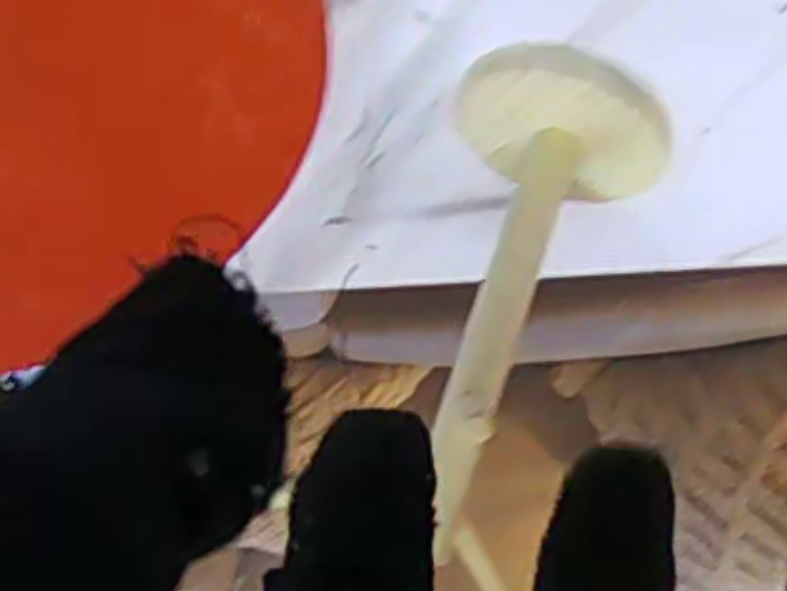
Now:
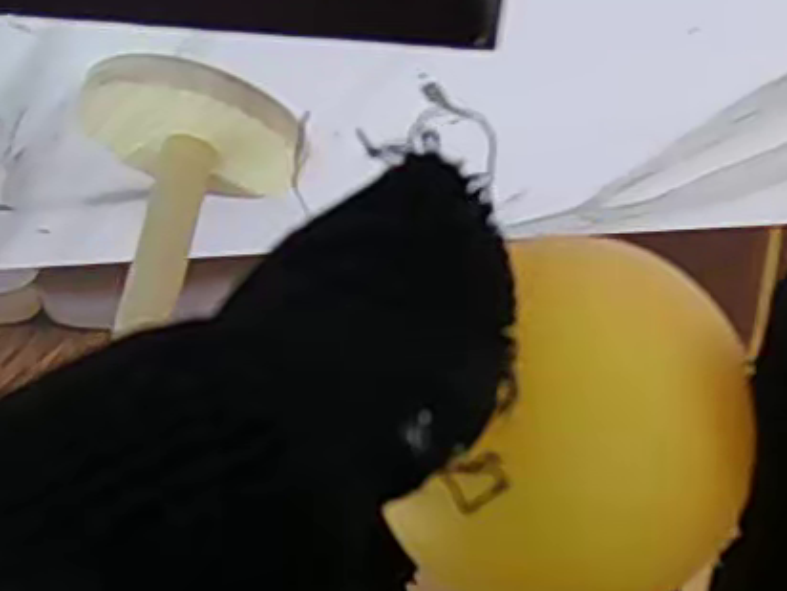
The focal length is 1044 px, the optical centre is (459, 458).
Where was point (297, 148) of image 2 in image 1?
[665, 143]
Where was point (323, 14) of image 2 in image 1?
out of view
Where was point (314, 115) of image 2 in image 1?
[689, 109]
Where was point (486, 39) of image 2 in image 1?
out of view
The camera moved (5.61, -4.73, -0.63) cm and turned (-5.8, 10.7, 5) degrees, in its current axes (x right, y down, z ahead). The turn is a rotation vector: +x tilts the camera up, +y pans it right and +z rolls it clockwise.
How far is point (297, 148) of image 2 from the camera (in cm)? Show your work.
Match in image 1: (665, 143)
Lens distortion: small
Corrected for the turn = (665, 143) rotated by (5.8, -10.7, -5) degrees = (438, 21)
Parallax in x = 438 − 297 = 141 px
Pixels from centre = 438 − 459 = -21 px
Depth = (focal length × move right − pixels from centre × move ahead) / parallax = (1044 × 5.61 − (-21) × (-0.63)) / 141 = (5856.84 − 13.23) / 141 = 5843.61 / 141 = 41.4 cm
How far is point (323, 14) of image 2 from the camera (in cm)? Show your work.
Match in image 1: out of view, so can't triangulate
Estimated depth ≈ 21.9 cm
